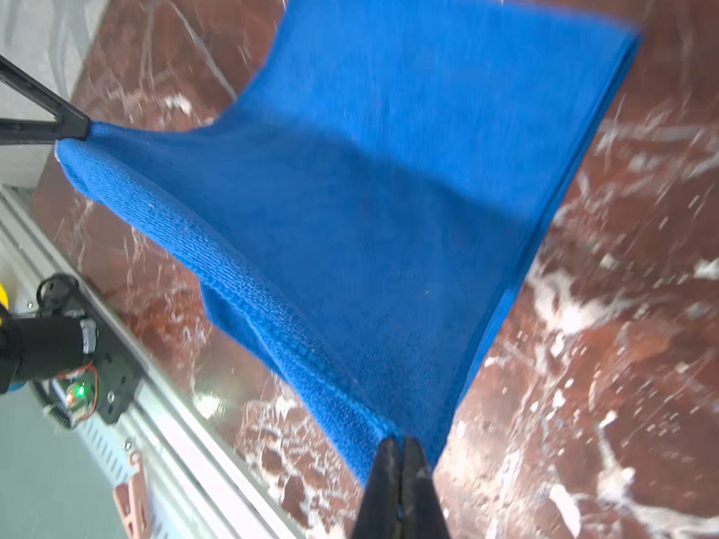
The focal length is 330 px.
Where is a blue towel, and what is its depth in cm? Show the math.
Position in the image: (395, 180)
Endpoints: (221, 328), (549, 9)
Apparent size = √((549 − 221)² + (328 − 9)²) = 458 px
Actual size ≈ 35.6 cm
Depth = focal length × actual size / apparent size = 330 × 35.6 / 458 = 25.7 cm
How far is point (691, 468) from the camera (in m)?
0.186
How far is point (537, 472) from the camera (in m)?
0.214
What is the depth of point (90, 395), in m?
0.371
